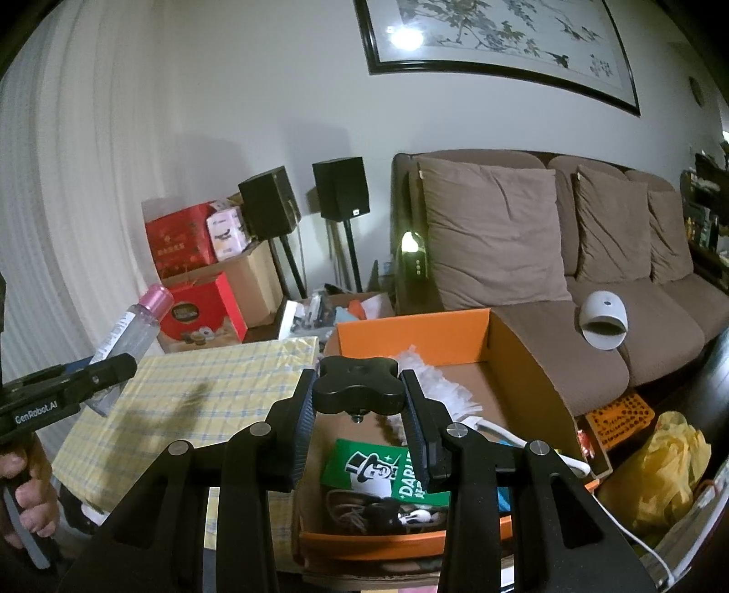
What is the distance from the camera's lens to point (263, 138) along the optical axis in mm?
1002

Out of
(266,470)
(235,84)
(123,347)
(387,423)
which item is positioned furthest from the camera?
(235,84)

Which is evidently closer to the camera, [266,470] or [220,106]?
[266,470]

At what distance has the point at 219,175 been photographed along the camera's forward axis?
3.496ft

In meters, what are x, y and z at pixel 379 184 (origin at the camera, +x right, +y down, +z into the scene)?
(0.092, -0.493, 1.105)

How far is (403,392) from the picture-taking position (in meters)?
0.105

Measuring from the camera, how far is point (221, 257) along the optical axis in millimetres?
876

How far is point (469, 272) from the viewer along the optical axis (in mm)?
828

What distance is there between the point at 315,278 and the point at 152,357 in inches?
33.61

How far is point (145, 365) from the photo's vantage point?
523mm

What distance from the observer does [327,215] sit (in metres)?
1.015

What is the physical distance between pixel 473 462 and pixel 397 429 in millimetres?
242

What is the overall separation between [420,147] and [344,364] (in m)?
1.152

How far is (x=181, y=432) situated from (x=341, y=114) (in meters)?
1.175

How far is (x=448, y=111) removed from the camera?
93.0 centimetres

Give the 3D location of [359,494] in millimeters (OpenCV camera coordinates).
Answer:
(2, 175, 213)

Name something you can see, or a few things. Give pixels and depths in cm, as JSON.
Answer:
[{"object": "black four-lobed knob", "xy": [359, 383], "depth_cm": 11.0}, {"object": "green toothpaste carton", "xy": [364, 470], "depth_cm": 23.2}, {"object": "orange box", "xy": [523, 365], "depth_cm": 29.9}, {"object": "white duster", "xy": [437, 383], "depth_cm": 28.5}]

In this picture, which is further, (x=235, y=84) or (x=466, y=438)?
(x=235, y=84)
